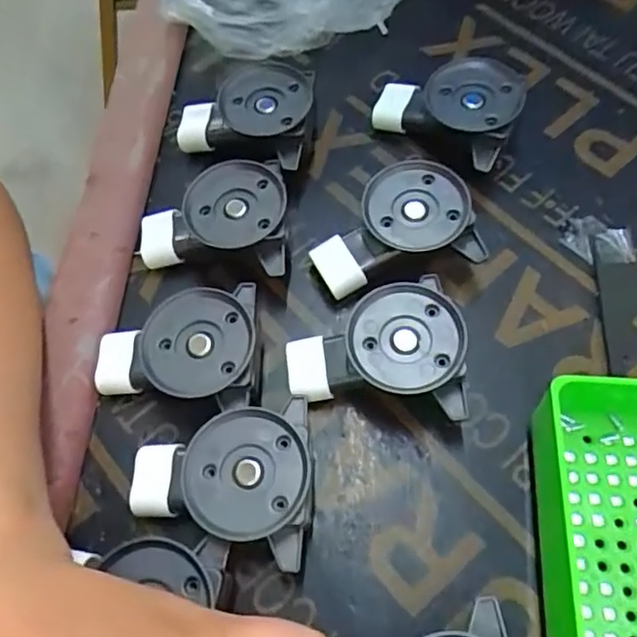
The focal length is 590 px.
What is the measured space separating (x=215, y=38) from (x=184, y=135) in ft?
0.178

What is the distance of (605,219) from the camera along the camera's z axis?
263 millimetres

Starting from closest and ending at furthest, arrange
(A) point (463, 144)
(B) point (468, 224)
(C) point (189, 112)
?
(B) point (468, 224), (A) point (463, 144), (C) point (189, 112)

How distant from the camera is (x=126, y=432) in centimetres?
23.2

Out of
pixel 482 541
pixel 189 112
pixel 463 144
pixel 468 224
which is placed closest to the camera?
pixel 482 541

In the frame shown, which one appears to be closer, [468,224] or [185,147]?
[468,224]

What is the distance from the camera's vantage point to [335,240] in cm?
24.9

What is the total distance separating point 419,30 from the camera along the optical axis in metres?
0.323

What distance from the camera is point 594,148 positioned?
0.284 meters

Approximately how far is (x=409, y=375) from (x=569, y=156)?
0.152 metres

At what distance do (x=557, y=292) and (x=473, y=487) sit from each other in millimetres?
91

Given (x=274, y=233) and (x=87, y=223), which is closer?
(x=274, y=233)

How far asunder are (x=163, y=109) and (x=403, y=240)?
15.0 centimetres

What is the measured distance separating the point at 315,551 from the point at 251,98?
7.81 inches

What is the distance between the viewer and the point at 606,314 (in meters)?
0.244

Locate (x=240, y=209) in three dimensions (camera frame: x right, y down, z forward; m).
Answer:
(-0.033, -0.045, 0.245)

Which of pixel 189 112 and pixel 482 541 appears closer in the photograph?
pixel 482 541

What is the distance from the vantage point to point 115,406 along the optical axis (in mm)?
238

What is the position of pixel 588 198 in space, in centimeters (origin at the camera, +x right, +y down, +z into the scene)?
(12.4, -5.5, 27.0)

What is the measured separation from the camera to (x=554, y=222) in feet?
0.869

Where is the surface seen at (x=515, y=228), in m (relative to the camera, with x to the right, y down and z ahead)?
(0.087, -0.040, 0.260)

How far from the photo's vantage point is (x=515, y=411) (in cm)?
22.8

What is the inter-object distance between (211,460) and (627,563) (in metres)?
0.140
